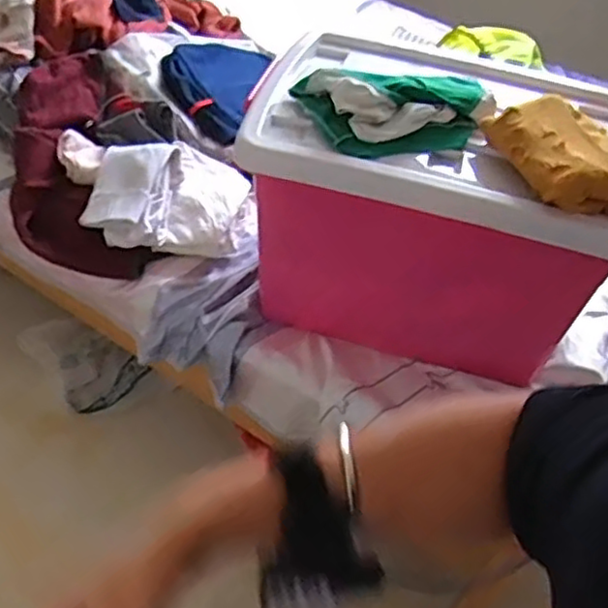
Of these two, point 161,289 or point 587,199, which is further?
point 161,289

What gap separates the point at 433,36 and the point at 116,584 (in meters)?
1.844

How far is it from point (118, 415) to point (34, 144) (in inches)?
25.15

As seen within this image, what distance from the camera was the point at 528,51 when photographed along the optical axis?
148.2 cm

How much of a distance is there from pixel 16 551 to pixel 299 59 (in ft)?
3.680

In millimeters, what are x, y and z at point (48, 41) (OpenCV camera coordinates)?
(-532, -549, 1419)

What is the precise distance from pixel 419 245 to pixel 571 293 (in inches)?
8.77

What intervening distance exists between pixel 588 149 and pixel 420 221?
23.4 centimetres

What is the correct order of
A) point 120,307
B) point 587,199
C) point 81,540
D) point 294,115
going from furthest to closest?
point 81,540
point 120,307
point 294,115
point 587,199

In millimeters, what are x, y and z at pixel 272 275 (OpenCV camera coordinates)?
(-50, -46, 1101)

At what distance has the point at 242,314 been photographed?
1.158 meters

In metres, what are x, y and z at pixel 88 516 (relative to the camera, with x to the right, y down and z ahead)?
(-0.467, 0.460, 1.523)

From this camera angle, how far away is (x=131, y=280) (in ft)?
3.918

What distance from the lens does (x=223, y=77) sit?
1431 millimetres

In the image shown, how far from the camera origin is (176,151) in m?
1.252

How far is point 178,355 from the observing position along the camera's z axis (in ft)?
3.839

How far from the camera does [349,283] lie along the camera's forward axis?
1.064 m

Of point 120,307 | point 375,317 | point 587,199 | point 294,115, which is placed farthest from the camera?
point 120,307

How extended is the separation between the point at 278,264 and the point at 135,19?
2.608 ft

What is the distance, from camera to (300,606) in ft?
1.283

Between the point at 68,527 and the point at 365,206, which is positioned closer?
the point at 365,206

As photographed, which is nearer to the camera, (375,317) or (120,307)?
(375,317)

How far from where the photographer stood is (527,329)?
1.034m
